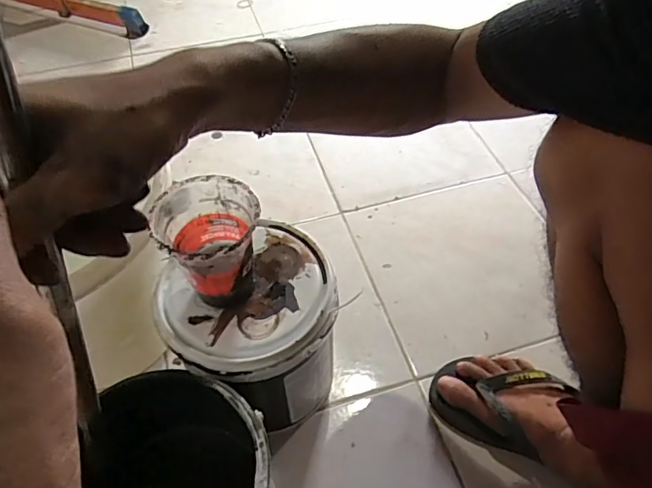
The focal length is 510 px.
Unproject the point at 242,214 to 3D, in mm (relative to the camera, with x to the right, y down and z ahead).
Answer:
(-77, -27, 465)

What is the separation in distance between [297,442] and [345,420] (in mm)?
62

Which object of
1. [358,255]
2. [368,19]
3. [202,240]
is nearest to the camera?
[202,240]

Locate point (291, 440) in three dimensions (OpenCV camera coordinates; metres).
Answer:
(-0.041, 0.233, 0.599)

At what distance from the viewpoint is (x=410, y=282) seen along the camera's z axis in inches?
29.03

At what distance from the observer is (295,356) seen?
1.534 feet

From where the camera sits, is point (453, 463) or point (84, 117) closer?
point (84, 117)

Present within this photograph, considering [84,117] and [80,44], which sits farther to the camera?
[80,44]

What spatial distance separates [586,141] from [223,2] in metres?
1.230

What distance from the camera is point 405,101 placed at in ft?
1.156

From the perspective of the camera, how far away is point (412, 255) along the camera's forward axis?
0.767 meters

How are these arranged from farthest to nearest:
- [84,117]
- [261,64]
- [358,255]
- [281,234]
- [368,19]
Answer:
[368,19], [358,255], [281,234], [261,64], [84,117]

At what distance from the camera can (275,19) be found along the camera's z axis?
1394mm

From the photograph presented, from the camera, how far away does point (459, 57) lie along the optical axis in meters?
0.352

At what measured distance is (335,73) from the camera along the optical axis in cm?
30.2

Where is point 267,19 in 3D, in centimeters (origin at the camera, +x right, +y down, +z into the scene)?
(-15.9, -61.5, 138.5)

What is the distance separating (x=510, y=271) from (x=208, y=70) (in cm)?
61.7

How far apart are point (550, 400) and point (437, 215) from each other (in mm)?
338

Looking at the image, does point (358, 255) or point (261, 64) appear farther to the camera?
point (358, 255)

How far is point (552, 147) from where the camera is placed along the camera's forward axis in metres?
0.308

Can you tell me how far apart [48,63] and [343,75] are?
1.098 metres

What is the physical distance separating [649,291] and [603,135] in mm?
100

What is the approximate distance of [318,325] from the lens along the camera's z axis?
48.1 cm
